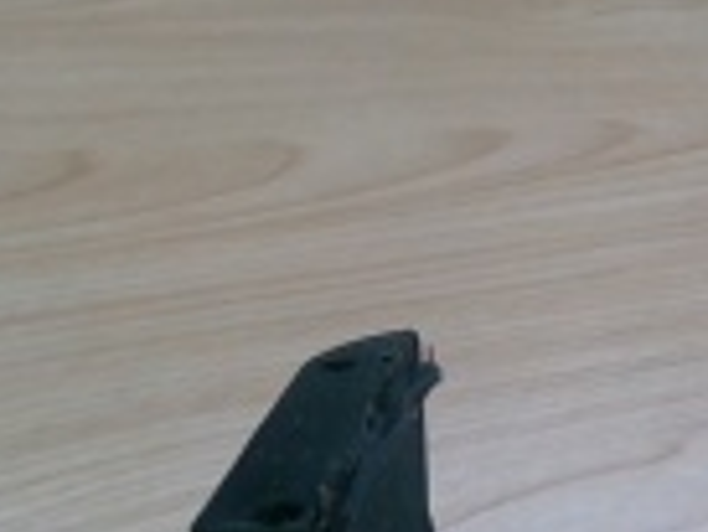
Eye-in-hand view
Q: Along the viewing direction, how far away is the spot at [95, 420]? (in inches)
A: 9 in
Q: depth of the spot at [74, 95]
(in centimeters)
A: 31 cm
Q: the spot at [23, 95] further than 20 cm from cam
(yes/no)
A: Yes
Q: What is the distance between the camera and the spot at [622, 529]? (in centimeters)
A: 23 cm
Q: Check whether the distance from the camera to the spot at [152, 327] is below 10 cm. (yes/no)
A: No
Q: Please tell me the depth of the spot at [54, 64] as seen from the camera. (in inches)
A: 13 in
